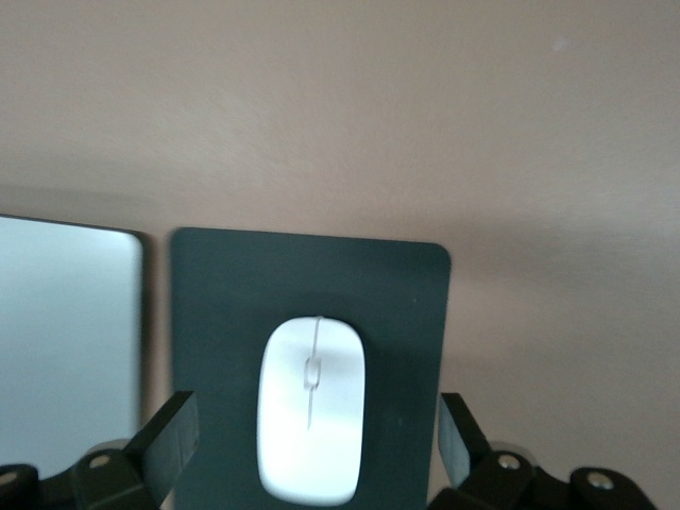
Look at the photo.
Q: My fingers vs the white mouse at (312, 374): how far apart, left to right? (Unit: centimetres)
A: left 0.6 centimeters
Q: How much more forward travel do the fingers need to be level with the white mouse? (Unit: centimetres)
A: approx. 5.3 centimeters
